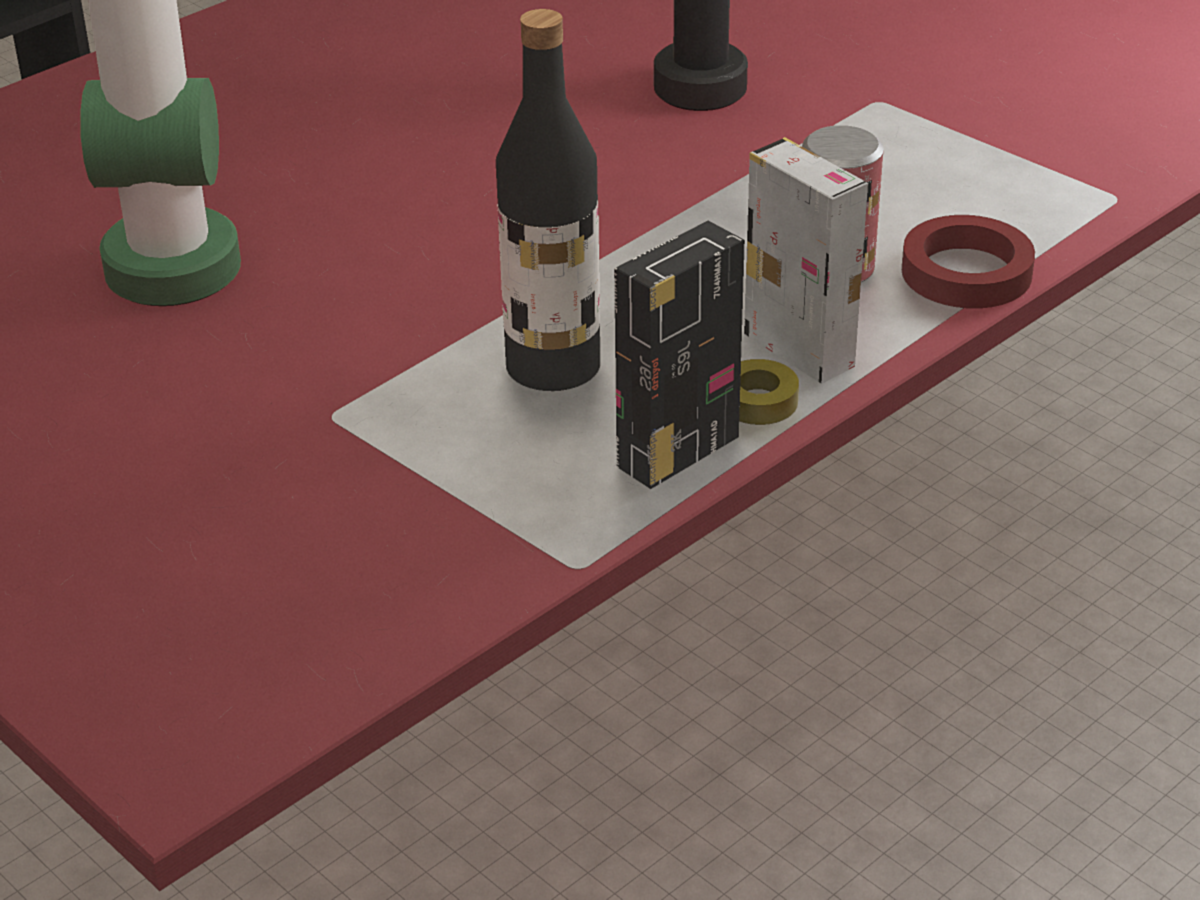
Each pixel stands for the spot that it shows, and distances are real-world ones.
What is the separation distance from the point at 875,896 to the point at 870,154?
1.032 m

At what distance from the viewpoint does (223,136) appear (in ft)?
6.640

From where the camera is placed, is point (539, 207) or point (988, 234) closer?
point (539, 207)

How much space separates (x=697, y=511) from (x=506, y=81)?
690mm

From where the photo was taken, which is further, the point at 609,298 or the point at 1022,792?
the point at 1022,792

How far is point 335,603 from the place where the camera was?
149.4 centimetres

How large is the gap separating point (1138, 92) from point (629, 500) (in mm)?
793

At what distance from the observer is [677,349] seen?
153.3cm

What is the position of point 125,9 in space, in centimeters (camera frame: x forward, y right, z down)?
(166.1, -36.7, -34.0)

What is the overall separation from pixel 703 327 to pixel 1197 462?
1716 millimetres

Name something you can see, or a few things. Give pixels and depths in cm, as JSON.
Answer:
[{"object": "box", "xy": [804, 258], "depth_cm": 164.3}, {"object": "bottle", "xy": [548, 224], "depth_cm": 159.6}]

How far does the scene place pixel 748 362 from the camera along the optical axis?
1.683m

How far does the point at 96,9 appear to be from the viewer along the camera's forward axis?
167.2 cm

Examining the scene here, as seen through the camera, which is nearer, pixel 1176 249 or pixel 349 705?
pixel 349 705

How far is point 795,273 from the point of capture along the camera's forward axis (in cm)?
166.0

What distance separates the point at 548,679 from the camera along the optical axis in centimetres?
273.2

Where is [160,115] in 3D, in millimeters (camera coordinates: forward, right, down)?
(1713, -350, -266)

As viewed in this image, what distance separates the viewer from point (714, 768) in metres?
2.604
